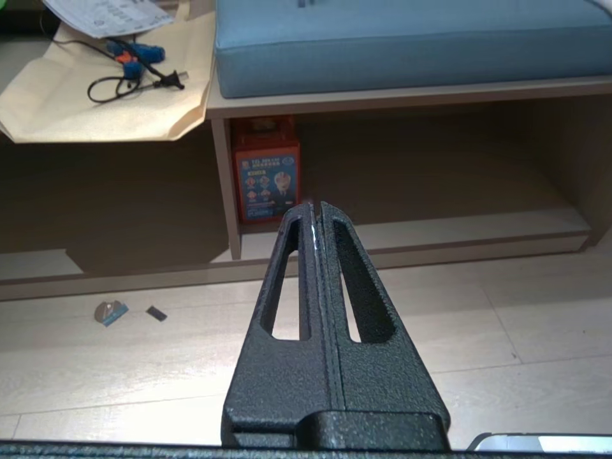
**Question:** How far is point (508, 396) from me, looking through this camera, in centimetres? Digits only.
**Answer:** 76.5

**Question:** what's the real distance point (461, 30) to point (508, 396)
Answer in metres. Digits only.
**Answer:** 0.623

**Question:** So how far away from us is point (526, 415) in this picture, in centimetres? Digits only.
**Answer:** 74.4

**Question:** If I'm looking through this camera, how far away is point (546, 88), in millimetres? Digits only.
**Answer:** 683

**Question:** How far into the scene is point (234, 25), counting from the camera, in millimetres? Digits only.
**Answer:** 606

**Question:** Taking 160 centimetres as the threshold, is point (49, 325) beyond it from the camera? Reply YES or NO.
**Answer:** NO

